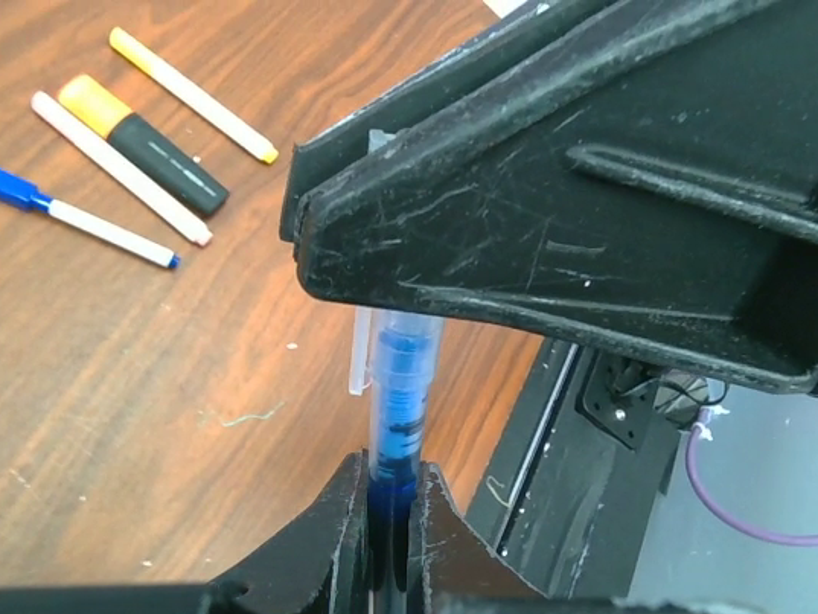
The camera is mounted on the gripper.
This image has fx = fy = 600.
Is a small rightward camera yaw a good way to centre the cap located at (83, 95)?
No.
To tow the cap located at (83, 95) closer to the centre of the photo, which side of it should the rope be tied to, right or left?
Right.
